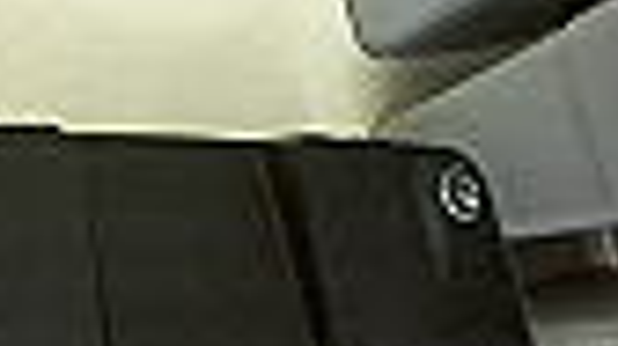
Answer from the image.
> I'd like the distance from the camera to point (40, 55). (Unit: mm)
About 770 millimetres
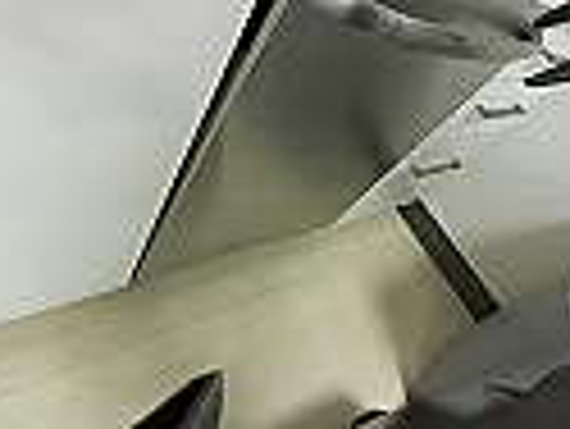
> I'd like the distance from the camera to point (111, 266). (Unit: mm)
About 764 millimetres
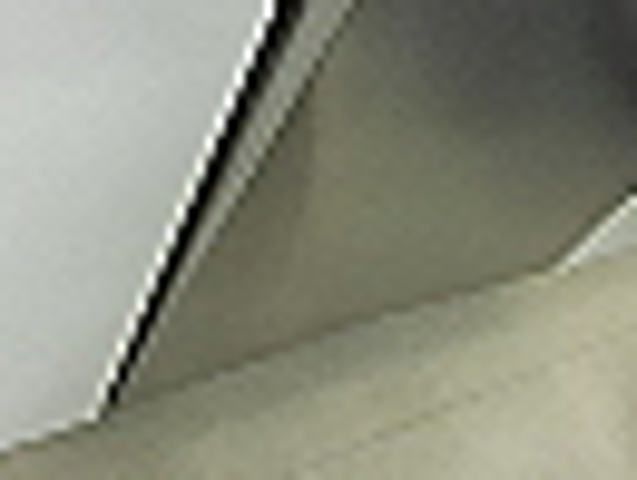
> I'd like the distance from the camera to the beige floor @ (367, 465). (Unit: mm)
About 1032 millimetres
